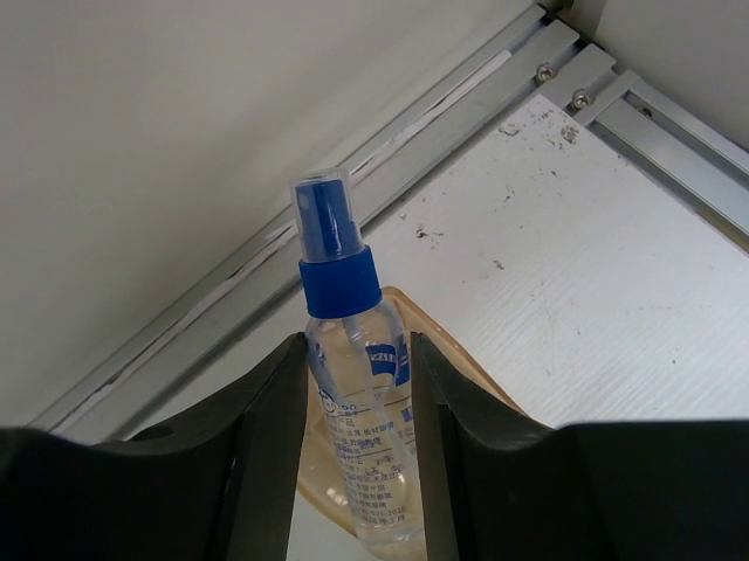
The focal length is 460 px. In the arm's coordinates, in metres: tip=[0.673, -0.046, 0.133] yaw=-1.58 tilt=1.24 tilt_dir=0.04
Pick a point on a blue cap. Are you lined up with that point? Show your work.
Blue cap: pixel (336, 265)
Spot straight below the gripper: (360, 343)
Gap right in the picture ≈ -0.003 m
Gap up in the picture ≈ 0.018 m
Picture right, in the arm's axes = (cos(yaw), sin(yaw)) = (cos(-1.58), sin(-1.58)) = (-0.009, -1.000)
Picture up, in the arm's axes = (-sin(yaw), cos(yaw)) = (1.000, -0.009)
Move = gap right × picture right + gap up × picture up = -0.003 × (-0.009, -1.000) + 0.018 × (1.000, -0.009) = (0.018, 0.003) m
New position = tip + move = (0.673, -0.046) + (0.018, 0.003) = (0.691, -0.043) m
Length of the move = √(0.018² + 0.003²) = 0.018 m
Lined up (within 0.02 m)? 0.018 < 0.02, so yes
